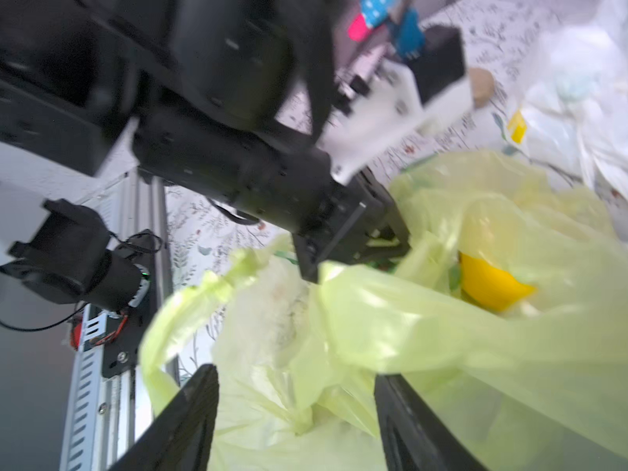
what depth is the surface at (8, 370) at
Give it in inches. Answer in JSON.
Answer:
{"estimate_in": 13.9}
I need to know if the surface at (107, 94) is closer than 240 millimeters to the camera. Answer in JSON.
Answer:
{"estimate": true}
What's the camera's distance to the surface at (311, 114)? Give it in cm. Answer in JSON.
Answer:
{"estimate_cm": 10.6}
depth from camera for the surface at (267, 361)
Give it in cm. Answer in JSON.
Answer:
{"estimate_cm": 26.9}
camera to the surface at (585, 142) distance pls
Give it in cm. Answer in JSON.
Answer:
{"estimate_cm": 22.9}
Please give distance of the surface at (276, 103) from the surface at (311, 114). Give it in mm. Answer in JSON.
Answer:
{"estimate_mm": 14}
